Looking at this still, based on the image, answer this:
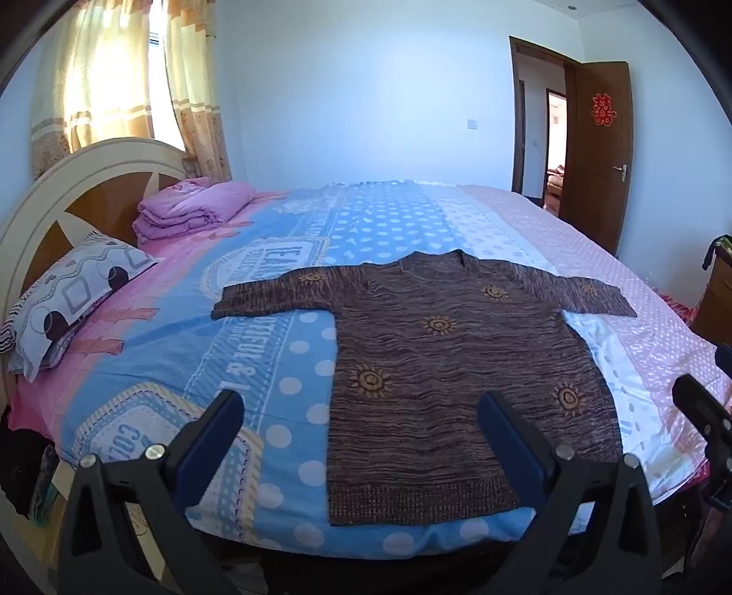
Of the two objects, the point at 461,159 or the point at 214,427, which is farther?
the point at 461,159

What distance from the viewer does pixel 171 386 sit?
0.33 meters

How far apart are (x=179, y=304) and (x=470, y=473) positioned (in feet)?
1.95

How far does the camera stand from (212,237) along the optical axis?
33.53 inches

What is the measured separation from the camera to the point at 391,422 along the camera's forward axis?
29.4cm

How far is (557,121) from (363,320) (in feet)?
16.20

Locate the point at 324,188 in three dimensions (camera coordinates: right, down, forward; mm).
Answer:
(-185, -681, 1437)

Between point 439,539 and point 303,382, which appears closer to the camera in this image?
point 439,539

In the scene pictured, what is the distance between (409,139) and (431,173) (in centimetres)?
35.2

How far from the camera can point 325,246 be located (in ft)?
2.32

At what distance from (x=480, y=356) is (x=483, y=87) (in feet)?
8.39

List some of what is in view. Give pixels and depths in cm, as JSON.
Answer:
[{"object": "bed", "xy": [229, 347], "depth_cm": 40.2}, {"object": "brown knitted sweater", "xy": [439, 365], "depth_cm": 35.2}]

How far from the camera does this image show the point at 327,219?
0.90m

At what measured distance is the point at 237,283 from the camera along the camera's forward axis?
0.58 meters

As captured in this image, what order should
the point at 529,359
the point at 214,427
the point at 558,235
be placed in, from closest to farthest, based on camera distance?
the point at 214,427 → the point at 529,359 → the point at 558,235

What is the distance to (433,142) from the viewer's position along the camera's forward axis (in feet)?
6.61

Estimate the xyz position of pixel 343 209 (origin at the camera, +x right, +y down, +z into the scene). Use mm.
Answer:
(-53, -377, 987)

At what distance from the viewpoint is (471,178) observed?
2.16 meters
